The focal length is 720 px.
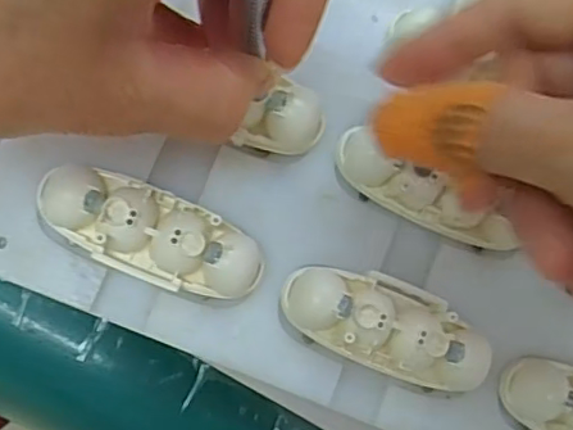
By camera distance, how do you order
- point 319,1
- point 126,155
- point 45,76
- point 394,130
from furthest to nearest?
point 126,155 → point 394,130 → point 319,1 → point 45,76

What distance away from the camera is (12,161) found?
0.199 m

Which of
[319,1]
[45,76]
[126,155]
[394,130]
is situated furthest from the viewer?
[126,155]

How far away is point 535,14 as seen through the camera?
17.7 centimetres

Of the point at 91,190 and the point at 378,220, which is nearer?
the point at 91,190

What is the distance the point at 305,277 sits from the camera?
0.205 m

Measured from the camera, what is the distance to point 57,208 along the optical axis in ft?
0.619

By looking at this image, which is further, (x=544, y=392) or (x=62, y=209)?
(x=544, y=392)

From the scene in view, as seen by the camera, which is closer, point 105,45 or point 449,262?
point 105,45

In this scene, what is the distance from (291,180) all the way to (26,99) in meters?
0.099

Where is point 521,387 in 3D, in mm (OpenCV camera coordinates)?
(70, 51, 213)

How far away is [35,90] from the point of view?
13.1cm

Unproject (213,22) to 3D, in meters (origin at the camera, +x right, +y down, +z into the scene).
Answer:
(-0.020, -0.051, 0.194)

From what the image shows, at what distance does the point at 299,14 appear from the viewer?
0.163m

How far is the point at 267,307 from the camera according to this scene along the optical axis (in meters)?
0.209

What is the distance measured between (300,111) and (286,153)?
0.015 metres

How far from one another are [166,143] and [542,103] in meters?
0.105

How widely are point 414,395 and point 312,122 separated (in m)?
0.087

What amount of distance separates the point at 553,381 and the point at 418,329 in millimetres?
46

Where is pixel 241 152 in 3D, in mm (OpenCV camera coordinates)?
(-13, -18, 214)

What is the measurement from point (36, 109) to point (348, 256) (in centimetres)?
10.9

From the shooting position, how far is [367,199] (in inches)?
8.69

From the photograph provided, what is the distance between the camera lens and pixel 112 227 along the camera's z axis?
0.190 metres
